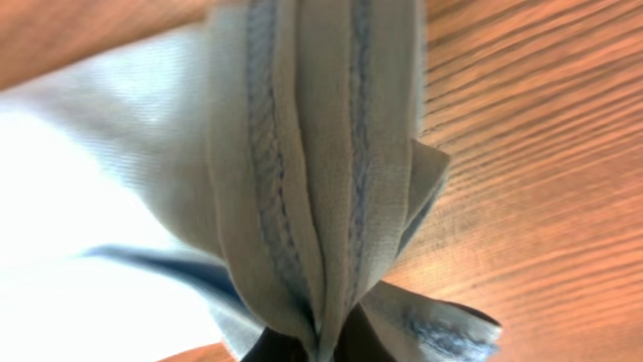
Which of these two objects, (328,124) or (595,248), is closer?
(328,124)

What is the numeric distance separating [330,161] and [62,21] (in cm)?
10.4

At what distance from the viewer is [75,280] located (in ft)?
0.576

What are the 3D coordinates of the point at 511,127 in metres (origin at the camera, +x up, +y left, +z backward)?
(0.021, -0.078, -0.131)

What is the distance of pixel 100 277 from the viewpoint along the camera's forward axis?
0.174 meters

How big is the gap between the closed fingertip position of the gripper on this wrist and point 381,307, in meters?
0.096

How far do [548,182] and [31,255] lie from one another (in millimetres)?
255

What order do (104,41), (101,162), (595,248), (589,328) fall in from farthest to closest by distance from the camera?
(589,328), (595,248), (101,162), (104,41)

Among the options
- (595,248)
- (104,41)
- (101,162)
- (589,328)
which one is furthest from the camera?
(589,328)

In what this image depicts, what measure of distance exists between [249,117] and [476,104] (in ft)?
0.288

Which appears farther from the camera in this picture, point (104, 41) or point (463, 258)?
point (463, 258)

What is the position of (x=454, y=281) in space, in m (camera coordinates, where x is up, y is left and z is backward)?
(-0.058, -0.078, -0.186)

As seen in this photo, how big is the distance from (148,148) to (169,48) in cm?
4.2

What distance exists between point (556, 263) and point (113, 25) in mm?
234

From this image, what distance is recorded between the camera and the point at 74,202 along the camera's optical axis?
0.147 m

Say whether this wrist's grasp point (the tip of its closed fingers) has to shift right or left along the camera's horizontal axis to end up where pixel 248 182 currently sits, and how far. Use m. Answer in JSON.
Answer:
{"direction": "left", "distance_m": 0.028}

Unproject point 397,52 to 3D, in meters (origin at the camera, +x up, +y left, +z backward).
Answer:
(0.045, -0.028, -0.115)

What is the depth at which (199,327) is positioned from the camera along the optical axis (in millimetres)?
197

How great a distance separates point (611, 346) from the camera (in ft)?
0.734

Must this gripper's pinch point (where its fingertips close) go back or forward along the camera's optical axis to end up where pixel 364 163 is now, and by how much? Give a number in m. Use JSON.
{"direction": "forward", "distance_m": 0.036}

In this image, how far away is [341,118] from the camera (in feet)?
0.406

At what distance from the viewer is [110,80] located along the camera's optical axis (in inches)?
4.74

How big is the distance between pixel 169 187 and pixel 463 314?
0.182 m

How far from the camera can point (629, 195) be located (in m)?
0.150

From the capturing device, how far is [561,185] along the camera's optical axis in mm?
147

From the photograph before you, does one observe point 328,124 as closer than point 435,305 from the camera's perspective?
Yes

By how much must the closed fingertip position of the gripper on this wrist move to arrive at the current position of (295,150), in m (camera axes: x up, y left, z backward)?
(0.046, 0.009, -0.031)
